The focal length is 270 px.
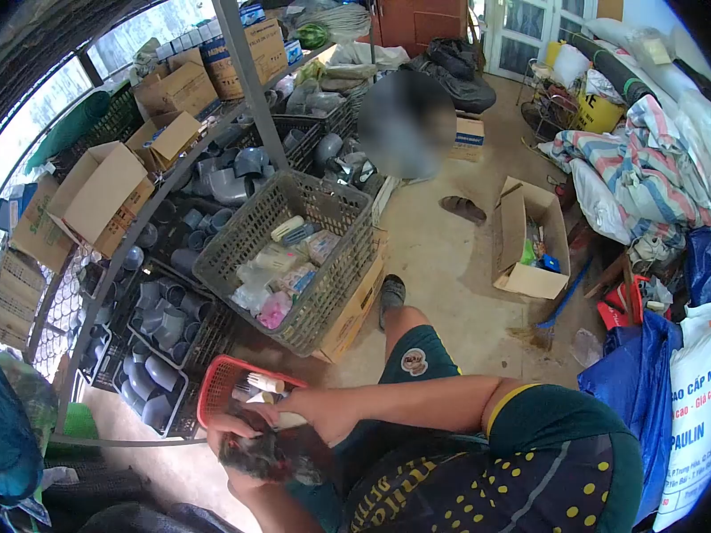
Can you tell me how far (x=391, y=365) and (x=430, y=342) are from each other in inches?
4.15

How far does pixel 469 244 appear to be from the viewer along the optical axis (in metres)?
1.325

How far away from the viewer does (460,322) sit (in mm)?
1149

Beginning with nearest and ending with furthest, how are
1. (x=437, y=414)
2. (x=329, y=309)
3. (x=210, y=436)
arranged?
(x=210, y=436) → (x=437, y=414) → (x=329, y=309)

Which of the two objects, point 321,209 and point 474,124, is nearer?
point 321,209

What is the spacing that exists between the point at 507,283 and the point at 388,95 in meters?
1.368

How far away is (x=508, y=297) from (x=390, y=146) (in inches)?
41.31

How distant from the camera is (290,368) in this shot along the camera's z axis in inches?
45.19

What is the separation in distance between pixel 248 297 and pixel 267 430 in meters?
0.631

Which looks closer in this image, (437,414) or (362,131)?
(437,414)

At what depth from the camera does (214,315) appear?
94.2 centimetres

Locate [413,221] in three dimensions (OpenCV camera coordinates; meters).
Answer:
(0.302, -0.234, 1.393)

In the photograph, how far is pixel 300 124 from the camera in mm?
1321

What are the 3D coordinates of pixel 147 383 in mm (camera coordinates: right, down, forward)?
(-822, 463, 776)

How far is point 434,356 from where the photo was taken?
0.585 metres

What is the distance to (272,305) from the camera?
0.754m

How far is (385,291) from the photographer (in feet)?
3.885

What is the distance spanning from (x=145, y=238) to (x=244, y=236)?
0.691 metres

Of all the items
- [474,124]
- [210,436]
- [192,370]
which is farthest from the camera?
[474,124]

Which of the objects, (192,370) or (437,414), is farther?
(192,370)

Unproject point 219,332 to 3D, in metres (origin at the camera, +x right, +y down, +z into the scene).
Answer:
(-0.553, 0.269, 0.997)

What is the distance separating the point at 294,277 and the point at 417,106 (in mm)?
1433

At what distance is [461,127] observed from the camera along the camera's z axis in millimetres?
1512
